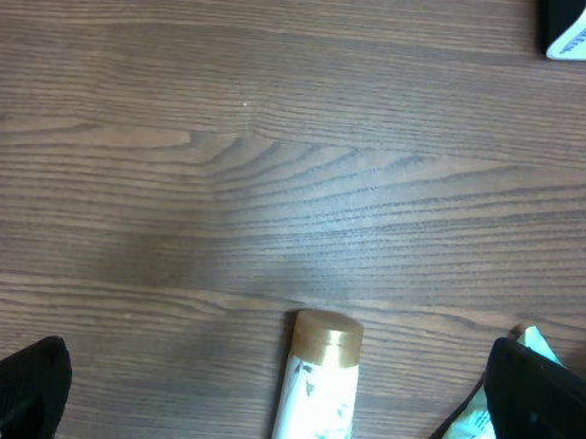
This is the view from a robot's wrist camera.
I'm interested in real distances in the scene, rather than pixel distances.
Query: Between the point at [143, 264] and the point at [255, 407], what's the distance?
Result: Around 13.9 cm.
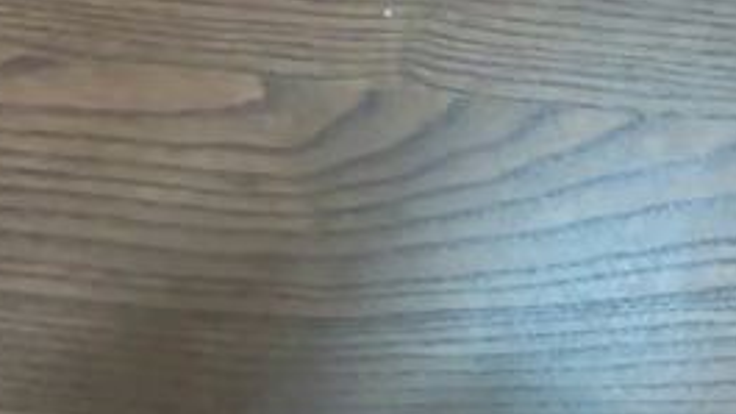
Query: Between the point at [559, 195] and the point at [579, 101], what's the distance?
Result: Around 3.4 cm.
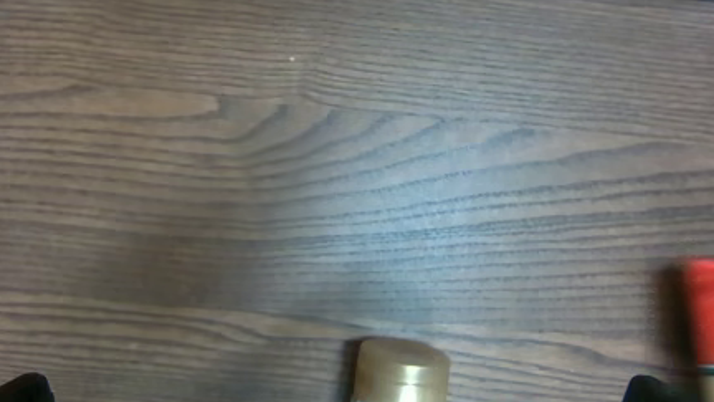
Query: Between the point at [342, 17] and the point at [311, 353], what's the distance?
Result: Around 19.6 cm.
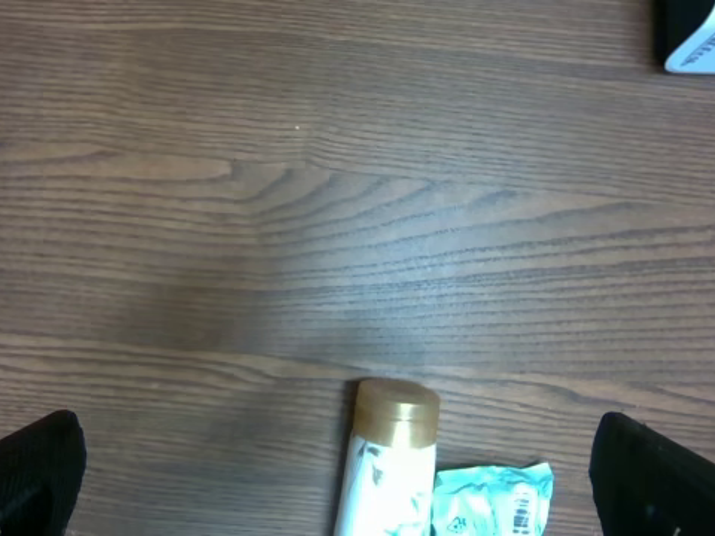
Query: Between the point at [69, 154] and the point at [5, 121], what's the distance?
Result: Around 4.7 cm.
